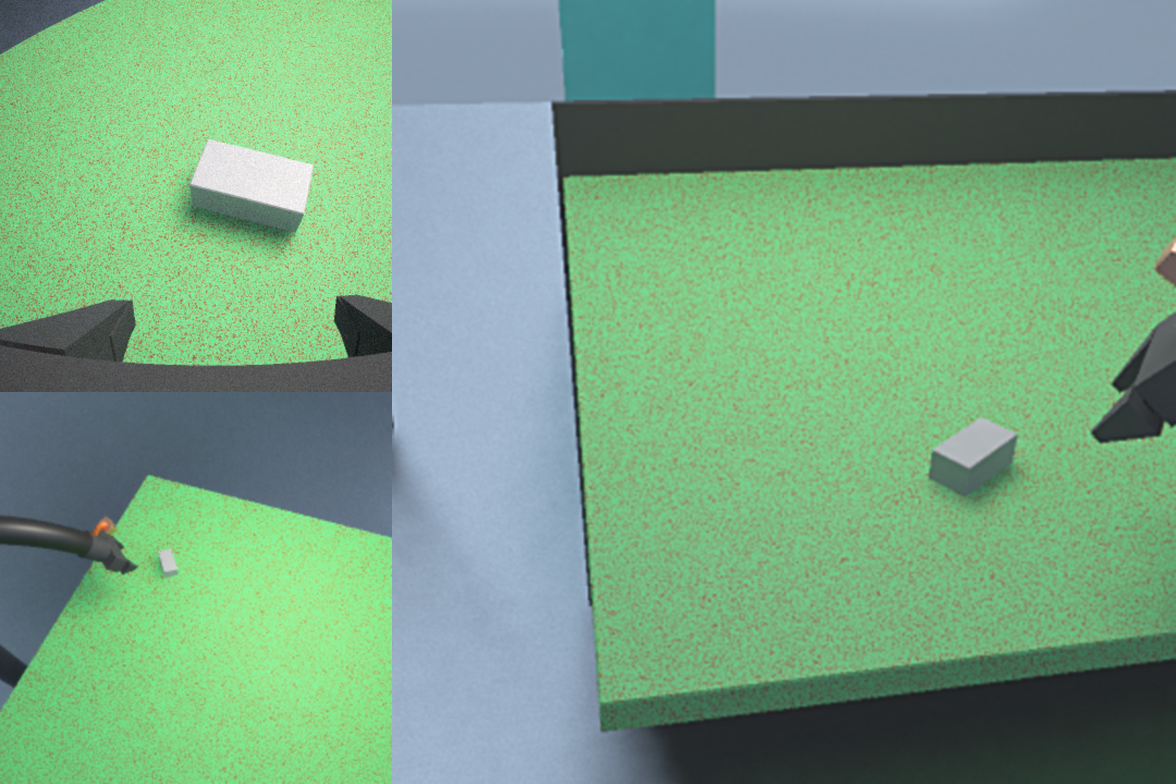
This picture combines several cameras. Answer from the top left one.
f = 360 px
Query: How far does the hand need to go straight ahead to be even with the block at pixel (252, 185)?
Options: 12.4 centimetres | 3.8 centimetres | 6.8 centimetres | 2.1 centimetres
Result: 12.4 centimetres
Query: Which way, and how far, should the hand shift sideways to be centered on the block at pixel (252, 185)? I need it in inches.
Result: 0.5 inches right
